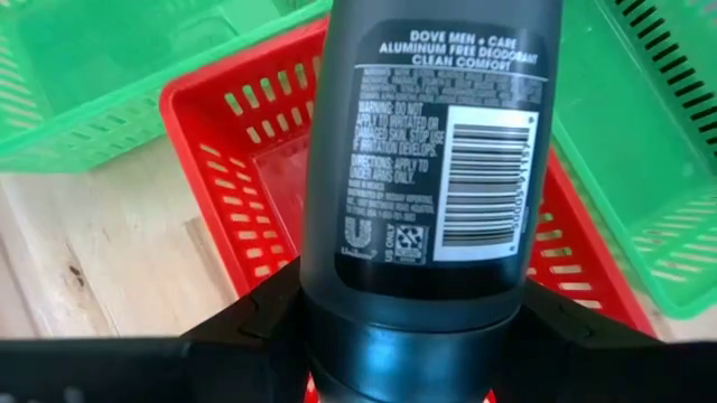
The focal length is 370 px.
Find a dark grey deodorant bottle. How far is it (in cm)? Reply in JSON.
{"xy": [431, 146], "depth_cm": 5.6}
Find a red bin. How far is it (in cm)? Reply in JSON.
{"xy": [242, 168], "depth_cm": 15.5}
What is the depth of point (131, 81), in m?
0.179
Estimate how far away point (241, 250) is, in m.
0.120
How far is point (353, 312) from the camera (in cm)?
6.5
